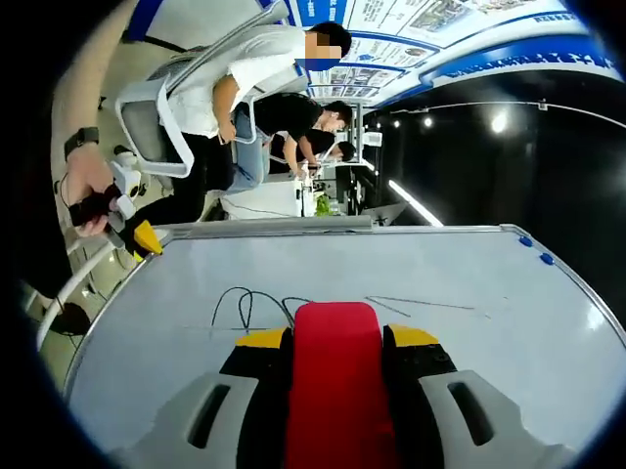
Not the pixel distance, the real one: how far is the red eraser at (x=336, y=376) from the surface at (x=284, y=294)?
0.092 metres.
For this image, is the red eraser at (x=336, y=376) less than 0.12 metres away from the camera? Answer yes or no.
Yes.
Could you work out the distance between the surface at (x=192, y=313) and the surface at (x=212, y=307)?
0.020 metres.
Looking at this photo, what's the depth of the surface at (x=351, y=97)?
3.431 metres.
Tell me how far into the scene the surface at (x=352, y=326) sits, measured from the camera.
0.114 metres.
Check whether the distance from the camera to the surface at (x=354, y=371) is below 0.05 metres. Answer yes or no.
No.
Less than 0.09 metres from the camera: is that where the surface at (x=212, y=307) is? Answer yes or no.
No.
